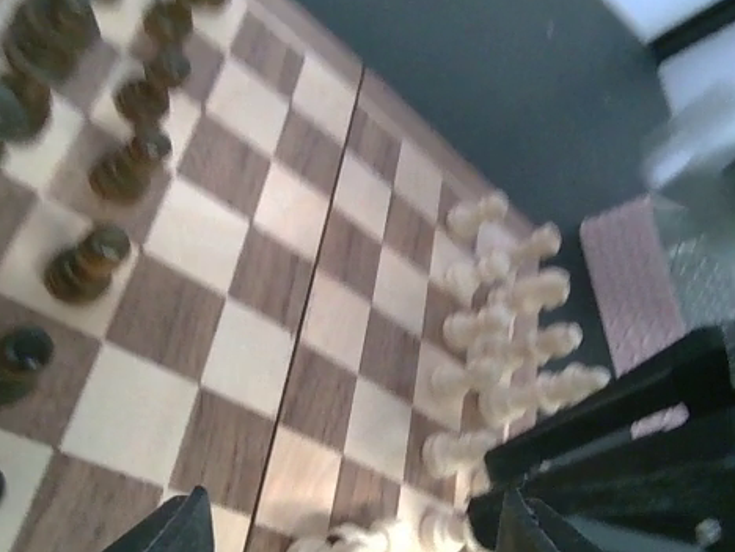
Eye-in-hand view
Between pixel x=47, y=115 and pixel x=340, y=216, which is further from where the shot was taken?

pixel x=340, y=216

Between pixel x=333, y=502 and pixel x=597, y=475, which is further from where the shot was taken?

pixel x=333, y=502

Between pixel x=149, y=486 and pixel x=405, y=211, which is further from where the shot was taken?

pixel x=405, y=211

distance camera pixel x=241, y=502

17.2 cm

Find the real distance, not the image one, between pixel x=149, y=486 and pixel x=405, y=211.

16.3 cm

